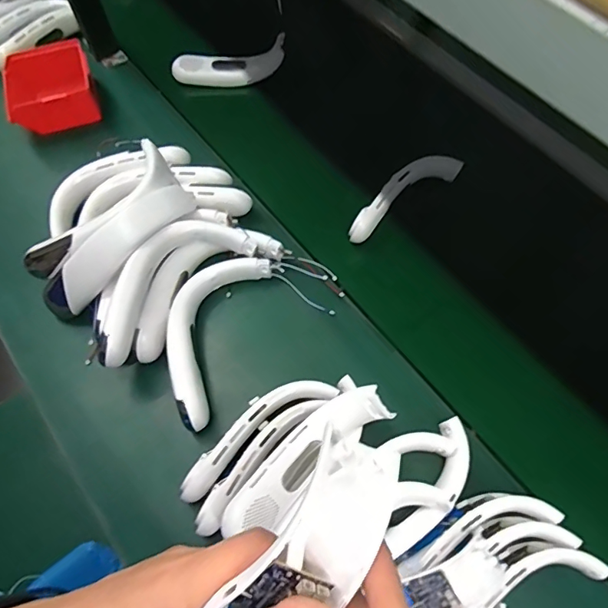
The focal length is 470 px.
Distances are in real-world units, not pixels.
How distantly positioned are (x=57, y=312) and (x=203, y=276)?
20.2cm

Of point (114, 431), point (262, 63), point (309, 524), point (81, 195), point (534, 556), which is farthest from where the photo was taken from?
point (262, 63)

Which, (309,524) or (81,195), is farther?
(81,195)

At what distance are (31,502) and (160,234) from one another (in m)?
0.600

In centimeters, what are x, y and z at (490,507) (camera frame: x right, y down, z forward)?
(18.7, 20.3, 46.7)

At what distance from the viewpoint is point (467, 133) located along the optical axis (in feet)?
2.652

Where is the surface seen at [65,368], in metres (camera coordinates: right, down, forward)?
(-0.306, 0.082, 0.598)

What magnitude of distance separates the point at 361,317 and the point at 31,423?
62.6 centimetres

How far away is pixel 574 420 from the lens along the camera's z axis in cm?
76.4

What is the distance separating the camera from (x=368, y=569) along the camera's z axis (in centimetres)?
20.2

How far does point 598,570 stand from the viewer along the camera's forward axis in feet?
1.471

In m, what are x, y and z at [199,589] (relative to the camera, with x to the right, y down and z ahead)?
(-0.045, 0.125, 0.204)

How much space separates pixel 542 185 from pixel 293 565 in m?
0.842

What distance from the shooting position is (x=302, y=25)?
29.33 inches

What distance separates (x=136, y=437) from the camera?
557 mm

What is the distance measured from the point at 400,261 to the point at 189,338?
18.91 inches

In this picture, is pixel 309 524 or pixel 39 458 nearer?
pixel 309 524

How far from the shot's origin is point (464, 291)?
89.3 cm

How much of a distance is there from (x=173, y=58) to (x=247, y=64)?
0.129 metres

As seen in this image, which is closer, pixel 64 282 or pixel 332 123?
pixel 64 282

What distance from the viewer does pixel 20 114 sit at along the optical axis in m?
0.679

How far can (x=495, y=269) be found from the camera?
2.921 ft

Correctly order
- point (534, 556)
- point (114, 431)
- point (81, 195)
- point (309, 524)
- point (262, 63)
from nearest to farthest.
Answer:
point (309, 524)
point (534, 556)
point (114, 431)
point (81, 195)
point (262, 63)
